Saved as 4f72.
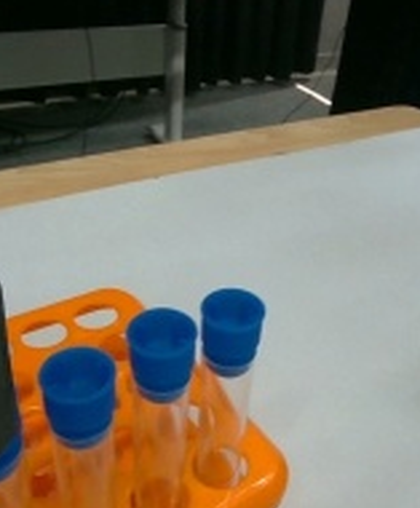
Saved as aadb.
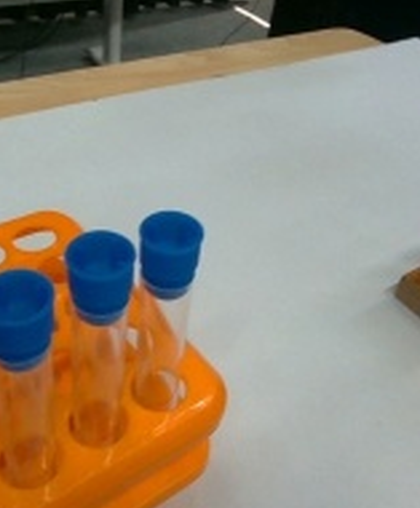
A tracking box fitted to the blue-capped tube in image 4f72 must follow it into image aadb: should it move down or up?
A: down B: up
B
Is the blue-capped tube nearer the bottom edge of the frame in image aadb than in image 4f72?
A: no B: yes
A
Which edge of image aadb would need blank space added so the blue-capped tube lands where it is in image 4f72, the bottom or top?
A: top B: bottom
A
